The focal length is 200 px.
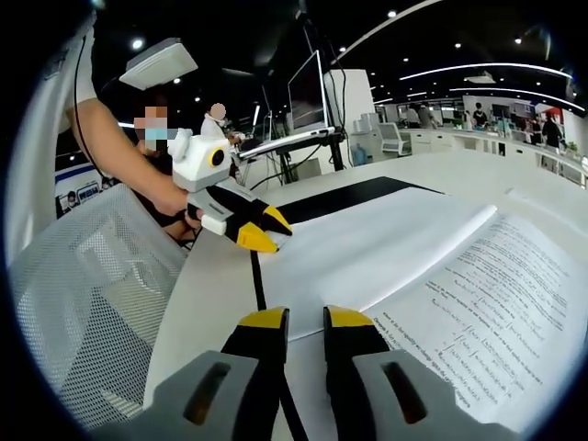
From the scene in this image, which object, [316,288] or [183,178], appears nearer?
[316,288]

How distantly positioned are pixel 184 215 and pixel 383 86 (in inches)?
233.59

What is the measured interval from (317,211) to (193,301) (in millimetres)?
224

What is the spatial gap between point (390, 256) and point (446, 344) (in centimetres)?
9.7

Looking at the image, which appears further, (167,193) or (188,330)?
(167,193)

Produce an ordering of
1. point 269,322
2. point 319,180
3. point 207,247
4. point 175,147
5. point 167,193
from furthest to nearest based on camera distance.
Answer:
point 319,180, point 207,247, point 167,193, point 175,147, point 269,322

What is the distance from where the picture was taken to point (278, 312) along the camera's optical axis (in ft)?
0.325

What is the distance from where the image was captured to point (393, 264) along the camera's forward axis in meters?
0.147

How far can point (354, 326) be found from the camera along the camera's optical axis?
83 millimetres

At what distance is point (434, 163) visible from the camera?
46.3 cm

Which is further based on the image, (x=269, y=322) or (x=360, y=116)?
(x=360, y=116)

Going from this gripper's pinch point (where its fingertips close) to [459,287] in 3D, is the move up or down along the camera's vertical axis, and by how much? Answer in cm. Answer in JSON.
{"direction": "up", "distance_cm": 1.8}

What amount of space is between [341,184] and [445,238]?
30.7cm

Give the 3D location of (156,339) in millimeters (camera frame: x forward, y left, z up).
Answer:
(121, 140, -110)

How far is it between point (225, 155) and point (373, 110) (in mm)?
4809

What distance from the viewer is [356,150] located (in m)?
3.788

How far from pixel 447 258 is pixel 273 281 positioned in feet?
0.511

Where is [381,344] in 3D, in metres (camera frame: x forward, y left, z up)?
(0.063, -0.032, -0.049)

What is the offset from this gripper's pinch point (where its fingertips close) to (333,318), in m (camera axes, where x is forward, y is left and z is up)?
(-0.030, -0.013, 0.011)

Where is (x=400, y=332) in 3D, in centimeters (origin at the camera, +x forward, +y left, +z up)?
(8.8, -5.6, -6.1)

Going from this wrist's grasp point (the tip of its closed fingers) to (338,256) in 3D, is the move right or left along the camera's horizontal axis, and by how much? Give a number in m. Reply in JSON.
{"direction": "right", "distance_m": 0.031}

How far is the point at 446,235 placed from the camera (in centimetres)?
15.6

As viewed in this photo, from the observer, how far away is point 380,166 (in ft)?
1.738

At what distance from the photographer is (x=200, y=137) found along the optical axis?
0.211 metres

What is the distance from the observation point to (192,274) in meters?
0.222

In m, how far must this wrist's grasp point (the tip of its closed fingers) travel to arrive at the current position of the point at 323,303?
0.013

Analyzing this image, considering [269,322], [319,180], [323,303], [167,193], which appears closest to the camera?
[269,322]
